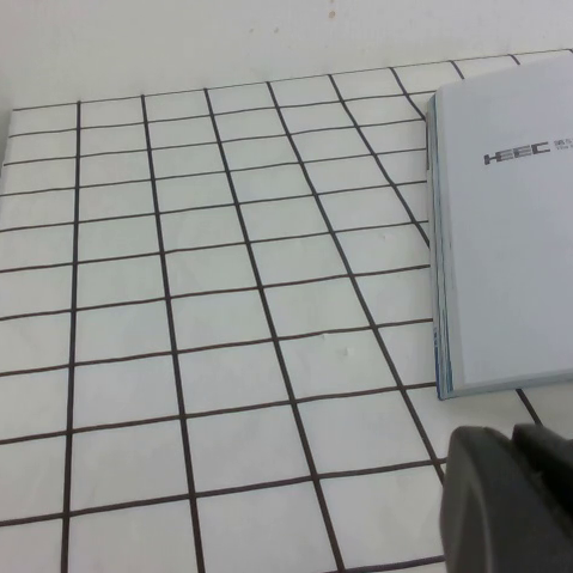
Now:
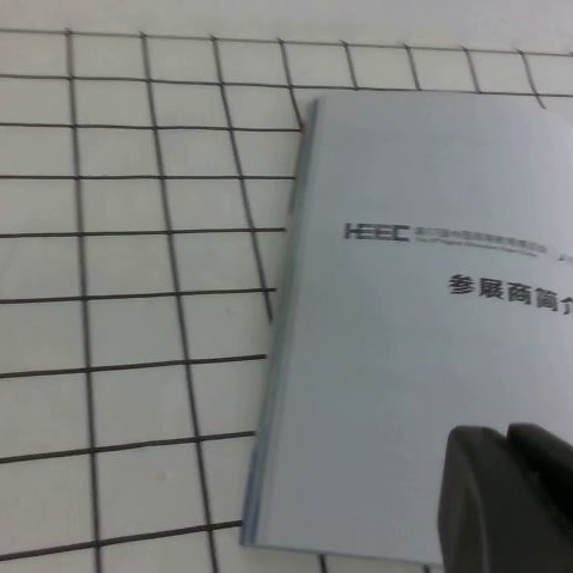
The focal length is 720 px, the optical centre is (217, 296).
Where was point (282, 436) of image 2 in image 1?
[460, 318]
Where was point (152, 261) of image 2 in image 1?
[303, 214]
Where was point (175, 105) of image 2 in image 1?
[303, 119]
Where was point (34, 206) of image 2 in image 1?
[194, 191]
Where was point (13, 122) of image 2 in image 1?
[169, 146]
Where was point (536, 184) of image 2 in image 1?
out of view
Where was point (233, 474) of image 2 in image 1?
[417, 348]
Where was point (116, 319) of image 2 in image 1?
[279, 253]
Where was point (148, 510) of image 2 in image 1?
[337, 378]
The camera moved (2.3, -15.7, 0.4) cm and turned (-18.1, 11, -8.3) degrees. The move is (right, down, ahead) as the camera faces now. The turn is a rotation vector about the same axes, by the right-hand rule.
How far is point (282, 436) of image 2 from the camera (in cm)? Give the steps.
In image 1: (460, 318)
Lens distortion: small
Without the rotation = (460, 318) rotated by (18.1, -11, 8.3) degrees = (330, 115)
Parallax in y = 115 - 436 = -321 px
Pixels from centre = 115 - 296 = -181 px
Depth = (focal length * move down - pixels from centre * move ahead) / parallax = (720 * (-15.7) - (-181) * 0.4) / (-321) = (-11304 - (-72.4)) / (-321) = -11231.6 / (-321) = 35.0 cm
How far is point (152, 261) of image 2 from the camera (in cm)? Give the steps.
In image 1: (303, 214)
Lens distortion: small
Without the rotation = (303, 214) rotated by (18.1, -11, 8.3) degrees = (194, -28)
Parallax in y = -28 - 261 = -289 px
Pixels from centre = -28 - 296 = -324 px
Depth = (focal length * move down - pixels from centre * move ahead) / parallax = (720 * (-15.7) - (-324) * 0.4) / (-289) = (-11304 - (-129.6)) / (-289) = -11174.4 / (-289) = 38.7 cm
